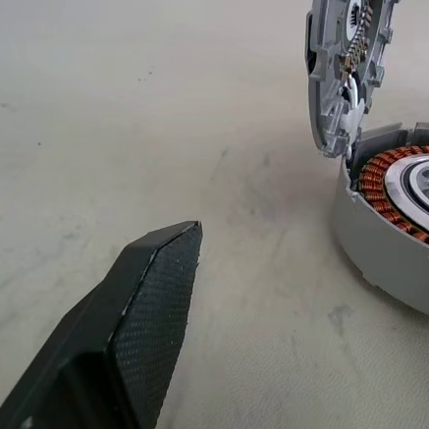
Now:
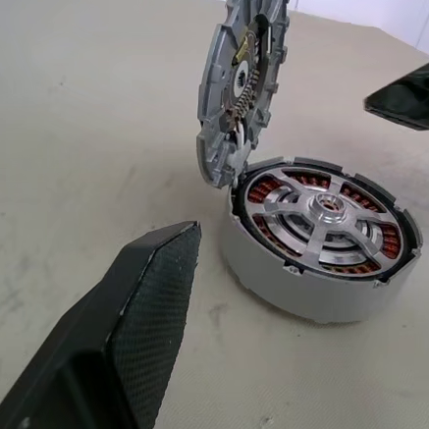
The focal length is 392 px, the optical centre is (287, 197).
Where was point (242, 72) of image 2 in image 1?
[356, 5]
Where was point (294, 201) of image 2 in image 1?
[426, 174]
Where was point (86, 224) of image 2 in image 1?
[179, 213]
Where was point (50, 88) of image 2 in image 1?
[140, 80]
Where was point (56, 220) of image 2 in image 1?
[148, 210]
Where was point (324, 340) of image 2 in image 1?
out of view
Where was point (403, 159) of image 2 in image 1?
out of view
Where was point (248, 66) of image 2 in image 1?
out of view
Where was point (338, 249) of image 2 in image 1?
out of view
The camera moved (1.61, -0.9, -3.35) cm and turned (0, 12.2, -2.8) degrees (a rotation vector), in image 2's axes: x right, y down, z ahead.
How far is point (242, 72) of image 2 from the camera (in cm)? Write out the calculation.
Same point in image 1: (356, 5)
Lens distortion: small
Without the rotation = (356, 5) rotated by (0, -12.2, 2.8) degrees = (281, 10)
Parallax in y = 10 - 72 = -62 px
Pixels from centre = 10 - 197 = -187 px
Depth = (focal length * move down - pixels from centre * move ahead) / parallax = (392 * (-0.9) - (-187) * (-3.35)) / (-62) = (-352.8 - 626.45) / (-62) = -979.25 / (-62) = 15.8 cm
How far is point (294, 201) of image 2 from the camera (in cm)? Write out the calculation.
Same point in image 1: (426, 174)
Lens distortion: small
Without the rotation = (426, 174) rotated by (0, -12.2, 2.8) degrees = (338, 180)
Parallax in x = 338 - 294 = 44 px
Pixels from centre = 338 - 287 = 51 px
Depth = (focal length * move right - pixels from centre * move ahead) / parallax = (392 * 1.61 - 51 * (-3.35)) / 44 = (631.12 - (-170.85)) / 44 = 801.97 / 44 = 18.2 cm
